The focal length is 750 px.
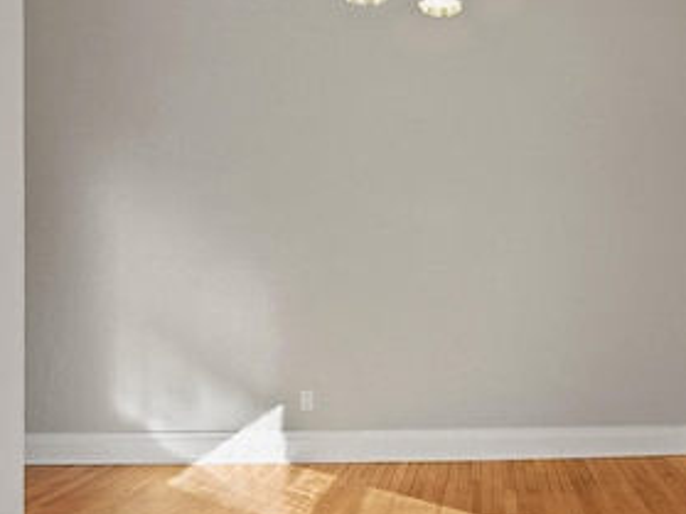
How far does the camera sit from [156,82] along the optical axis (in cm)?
433

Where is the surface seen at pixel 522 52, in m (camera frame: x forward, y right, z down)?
(4.01, 1.00, -1.13)

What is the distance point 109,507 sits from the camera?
11.8 ft

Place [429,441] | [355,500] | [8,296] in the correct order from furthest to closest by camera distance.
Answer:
[429,441]
[355,500]
[8,296]

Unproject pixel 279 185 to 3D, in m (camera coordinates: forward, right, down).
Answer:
(4.23, -0.32, -0.39)

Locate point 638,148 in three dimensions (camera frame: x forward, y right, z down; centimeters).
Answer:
(391, 164, -60)

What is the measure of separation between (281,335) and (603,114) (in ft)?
7.08

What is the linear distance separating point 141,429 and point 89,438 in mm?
277

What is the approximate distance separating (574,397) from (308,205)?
1.81 metres

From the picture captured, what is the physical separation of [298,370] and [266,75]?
1.63m

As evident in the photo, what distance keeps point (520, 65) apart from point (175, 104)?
1.90m

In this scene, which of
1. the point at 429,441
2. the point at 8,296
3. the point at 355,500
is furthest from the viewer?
the point at 429,441

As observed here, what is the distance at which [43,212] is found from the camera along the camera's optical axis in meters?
4.44

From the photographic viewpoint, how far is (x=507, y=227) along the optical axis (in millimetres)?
4033

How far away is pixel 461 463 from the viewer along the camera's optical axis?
3.98 metres

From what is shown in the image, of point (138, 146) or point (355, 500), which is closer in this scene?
point (355, 500)

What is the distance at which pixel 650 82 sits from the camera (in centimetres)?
389

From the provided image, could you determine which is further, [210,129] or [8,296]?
[210,129]

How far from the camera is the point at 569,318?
13.1 feet

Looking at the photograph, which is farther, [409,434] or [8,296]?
[409,434]

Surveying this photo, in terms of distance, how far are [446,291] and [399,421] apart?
76 centimetres

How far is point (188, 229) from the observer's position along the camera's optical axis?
14.1 ft

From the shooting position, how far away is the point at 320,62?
4.20 meters
